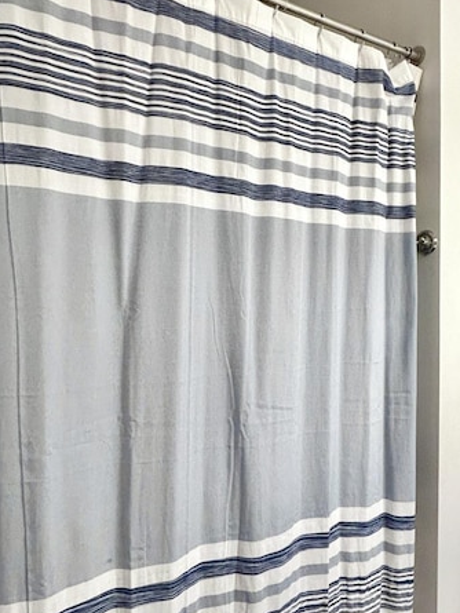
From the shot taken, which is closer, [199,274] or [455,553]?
[199,274]

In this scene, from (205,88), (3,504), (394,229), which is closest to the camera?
(3,504)

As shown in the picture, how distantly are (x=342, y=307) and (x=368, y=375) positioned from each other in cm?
22

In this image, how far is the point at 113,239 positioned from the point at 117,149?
7.5 inches

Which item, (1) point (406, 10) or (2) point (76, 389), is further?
(1) point (406, 10)

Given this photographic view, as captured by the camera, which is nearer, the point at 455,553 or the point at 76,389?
the point at 76,389

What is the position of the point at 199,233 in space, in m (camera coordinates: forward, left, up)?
(1.23, 0.07, 0.18)

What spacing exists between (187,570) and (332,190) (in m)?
1.03

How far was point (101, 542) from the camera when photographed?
3.67 ft

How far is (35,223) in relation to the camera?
102 cm

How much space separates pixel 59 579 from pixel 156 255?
685 millimetres

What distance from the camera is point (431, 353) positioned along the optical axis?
1.57 meters

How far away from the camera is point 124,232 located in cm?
112

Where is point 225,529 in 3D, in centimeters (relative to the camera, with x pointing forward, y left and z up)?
(130, 1, -55)

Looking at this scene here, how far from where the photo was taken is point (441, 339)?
5.12ft

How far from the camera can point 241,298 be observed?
1287mm

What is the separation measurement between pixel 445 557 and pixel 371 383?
1.92ft

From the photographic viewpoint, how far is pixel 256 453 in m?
1.32

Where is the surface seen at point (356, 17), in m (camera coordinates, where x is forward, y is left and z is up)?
(1.81, -0.45, 1.03)

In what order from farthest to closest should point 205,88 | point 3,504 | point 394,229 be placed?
point 394,229
point 205,88
point 3,504

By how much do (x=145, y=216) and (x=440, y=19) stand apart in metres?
1.11

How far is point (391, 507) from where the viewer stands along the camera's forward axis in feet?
5.12

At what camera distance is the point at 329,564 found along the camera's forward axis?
147cm
